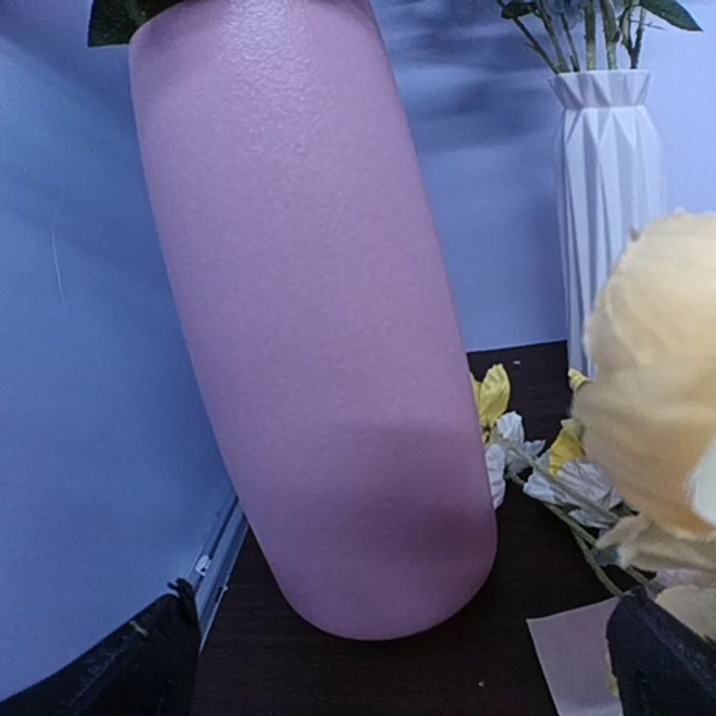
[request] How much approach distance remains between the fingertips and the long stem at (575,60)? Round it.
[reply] 10 in
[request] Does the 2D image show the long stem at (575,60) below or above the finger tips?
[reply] above
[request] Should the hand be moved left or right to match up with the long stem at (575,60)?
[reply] right
